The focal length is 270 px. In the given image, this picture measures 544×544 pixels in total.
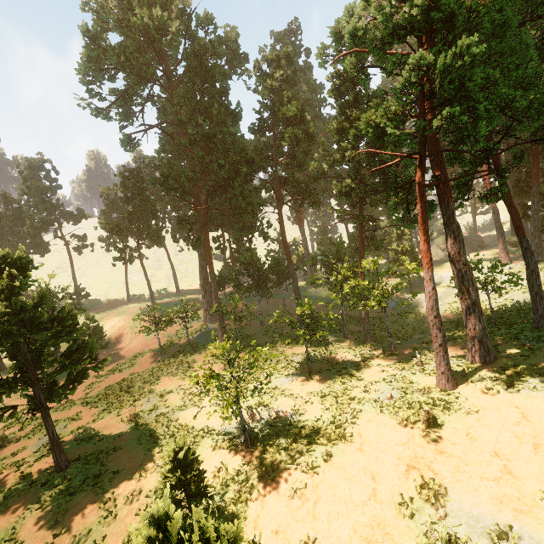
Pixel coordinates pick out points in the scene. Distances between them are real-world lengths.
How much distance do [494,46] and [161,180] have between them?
90.6 feet

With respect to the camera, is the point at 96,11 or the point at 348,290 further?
the point at 96,11

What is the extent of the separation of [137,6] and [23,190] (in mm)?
44048

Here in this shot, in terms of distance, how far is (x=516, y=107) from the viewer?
10.1m

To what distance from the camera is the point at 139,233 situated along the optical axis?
155ft

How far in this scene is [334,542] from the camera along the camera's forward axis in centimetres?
834

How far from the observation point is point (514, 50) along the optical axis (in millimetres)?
10625

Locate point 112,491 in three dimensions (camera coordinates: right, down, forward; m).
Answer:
(-7.02, 9.68, 11.98)

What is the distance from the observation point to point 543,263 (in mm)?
27859

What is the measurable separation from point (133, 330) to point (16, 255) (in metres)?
32.0

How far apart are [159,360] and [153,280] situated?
48094 millimetres

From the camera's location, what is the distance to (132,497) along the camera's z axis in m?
11.6

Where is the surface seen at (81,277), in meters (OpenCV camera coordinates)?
(-52.97, 1.53, 75.50)

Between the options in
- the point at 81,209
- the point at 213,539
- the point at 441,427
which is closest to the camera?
the point at 213,539

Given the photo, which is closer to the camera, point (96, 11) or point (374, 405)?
point (374, 405)

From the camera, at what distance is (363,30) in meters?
10.9

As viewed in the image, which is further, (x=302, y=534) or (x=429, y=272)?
(x=429, y=272)

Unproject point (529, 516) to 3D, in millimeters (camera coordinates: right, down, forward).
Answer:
(6965, 6598, 7344)

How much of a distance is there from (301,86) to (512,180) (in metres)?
31.9

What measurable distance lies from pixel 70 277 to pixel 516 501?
93102 mm

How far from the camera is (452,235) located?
588 inches

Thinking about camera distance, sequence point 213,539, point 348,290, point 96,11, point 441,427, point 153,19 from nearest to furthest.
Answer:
point 213,539 < point 441,427 < point 348,290 < point 153,19 < point 96,11

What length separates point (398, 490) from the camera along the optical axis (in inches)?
361
